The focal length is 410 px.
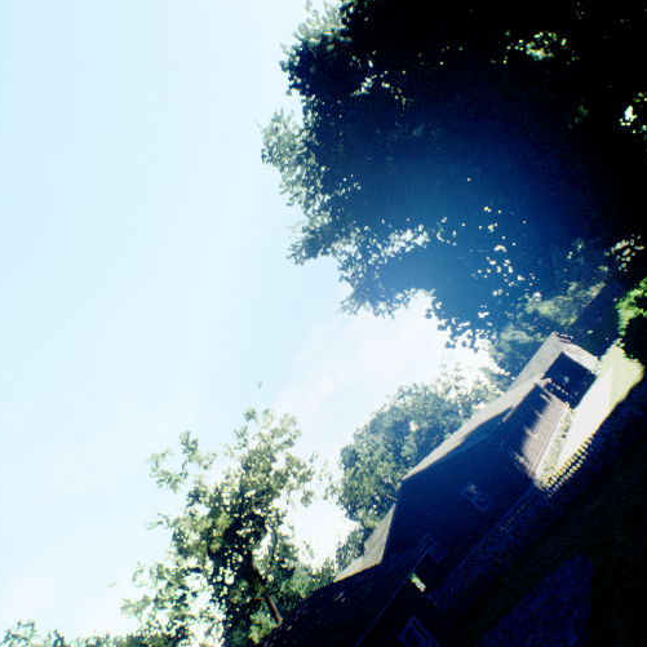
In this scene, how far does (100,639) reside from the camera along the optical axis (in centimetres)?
7093

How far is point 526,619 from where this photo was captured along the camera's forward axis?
42.1 feet

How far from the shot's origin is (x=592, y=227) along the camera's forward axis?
22.6 meters

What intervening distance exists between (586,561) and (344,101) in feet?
83.7

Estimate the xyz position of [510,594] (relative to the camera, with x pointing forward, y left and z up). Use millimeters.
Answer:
(16097, -7420, -10675)

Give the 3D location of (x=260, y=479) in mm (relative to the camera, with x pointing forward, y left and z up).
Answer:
(29083, 4324, -10790)

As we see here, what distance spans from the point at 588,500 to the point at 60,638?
88575 millimetres

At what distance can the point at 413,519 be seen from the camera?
89.4 feet

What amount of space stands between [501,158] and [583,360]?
36.1 m

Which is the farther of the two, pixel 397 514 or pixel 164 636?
pixel 164 636

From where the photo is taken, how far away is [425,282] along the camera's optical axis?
28730 mm

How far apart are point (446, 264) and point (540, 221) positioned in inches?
223

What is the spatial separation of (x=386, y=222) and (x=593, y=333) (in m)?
62.2

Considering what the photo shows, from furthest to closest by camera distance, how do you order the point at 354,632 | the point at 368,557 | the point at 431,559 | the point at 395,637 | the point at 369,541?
the point at 369,541, the point at 368,557, the point at 431,559, the point at 395,637, the point at 354,632

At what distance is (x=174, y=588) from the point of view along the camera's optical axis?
102 ft

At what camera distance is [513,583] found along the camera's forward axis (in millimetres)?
16903

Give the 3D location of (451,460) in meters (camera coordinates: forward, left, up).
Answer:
(25.41, -7.99, -8.46)

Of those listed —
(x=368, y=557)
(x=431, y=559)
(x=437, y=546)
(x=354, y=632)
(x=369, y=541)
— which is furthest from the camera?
(x=369, y=541)

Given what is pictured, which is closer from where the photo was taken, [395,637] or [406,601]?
[395,637]

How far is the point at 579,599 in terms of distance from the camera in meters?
10.5

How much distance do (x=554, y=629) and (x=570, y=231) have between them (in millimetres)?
18441

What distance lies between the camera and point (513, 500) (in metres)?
23.4

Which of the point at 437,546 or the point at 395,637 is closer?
the point at 395,637
